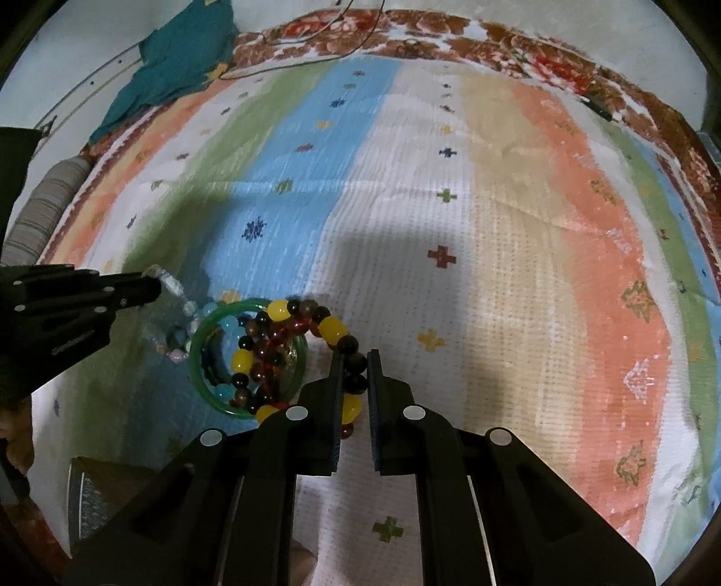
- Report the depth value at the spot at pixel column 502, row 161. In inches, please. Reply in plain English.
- From the viewpoint of this photo, the spot at pixel column 502, row 161 is 8.8 inches away.
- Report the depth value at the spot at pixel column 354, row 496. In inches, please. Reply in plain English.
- From the viewpoint of this photo, the spot at pixel column 354, row 496 is 4.7 inches away.
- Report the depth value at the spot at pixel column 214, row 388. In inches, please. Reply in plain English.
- From the viewpoint of this photo, the spot at pixel column 214, row 388 is 5.6 inches away.
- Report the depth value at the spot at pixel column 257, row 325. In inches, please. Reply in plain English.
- From the viewpoint of this photo, the spot at pixel column 257, row 325 is 5.9 inches away.
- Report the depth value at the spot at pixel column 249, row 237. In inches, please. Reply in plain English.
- From the viewpoint of this photo, the spot at pixel column 249, row 237 is 8.0 inches away.
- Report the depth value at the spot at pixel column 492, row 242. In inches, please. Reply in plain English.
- From the viewpoint of this photo, the spot at pixel column 492, row 242 is 7.1 inches away.
